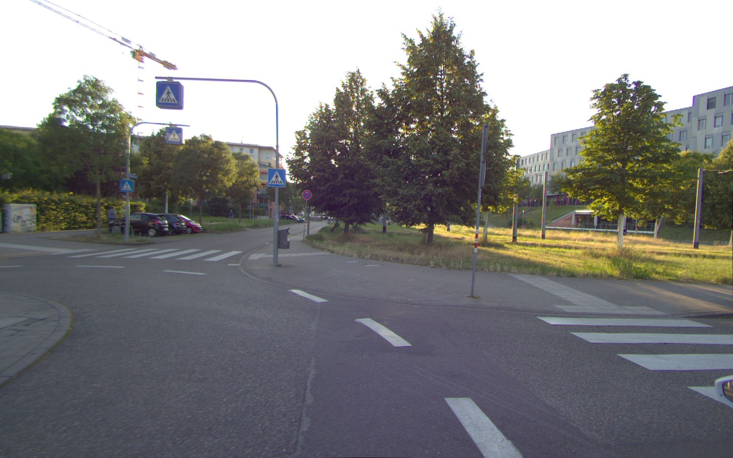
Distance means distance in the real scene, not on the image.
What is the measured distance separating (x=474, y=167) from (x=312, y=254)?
747cm

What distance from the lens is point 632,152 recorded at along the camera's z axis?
17577mm

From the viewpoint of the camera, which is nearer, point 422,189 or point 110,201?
point 422,189

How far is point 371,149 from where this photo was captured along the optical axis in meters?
17.3

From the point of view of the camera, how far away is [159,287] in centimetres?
751

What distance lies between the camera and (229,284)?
8330mm

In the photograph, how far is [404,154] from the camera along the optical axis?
1587cm

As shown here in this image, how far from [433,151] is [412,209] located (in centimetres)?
239

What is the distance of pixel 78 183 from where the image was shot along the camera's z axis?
29.2 meters

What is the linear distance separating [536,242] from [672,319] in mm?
18304

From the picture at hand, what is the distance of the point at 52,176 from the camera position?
2702 cm

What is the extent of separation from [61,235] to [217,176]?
1509cm

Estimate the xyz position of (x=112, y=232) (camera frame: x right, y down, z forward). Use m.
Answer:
(-14.70, 0.03, 21.54)

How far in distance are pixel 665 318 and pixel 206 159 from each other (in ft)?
106

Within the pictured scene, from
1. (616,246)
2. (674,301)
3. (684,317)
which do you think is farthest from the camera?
(616,246)

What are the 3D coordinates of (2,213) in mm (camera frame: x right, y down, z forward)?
(-19556, -917, 20069)

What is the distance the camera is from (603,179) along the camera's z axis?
16837mm

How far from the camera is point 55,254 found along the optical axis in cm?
1330

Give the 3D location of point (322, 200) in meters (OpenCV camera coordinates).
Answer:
(-3.10, -1.95, 24.78)

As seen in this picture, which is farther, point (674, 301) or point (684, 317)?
point (674, 301)

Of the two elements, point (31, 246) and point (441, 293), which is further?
point (31, 246)

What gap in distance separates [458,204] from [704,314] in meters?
11.5

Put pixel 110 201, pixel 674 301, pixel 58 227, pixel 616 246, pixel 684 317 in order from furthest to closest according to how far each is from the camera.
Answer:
pixel 110 201
pixel 58 227
pixel 616 246
pixel 674 301
pixel 684 317
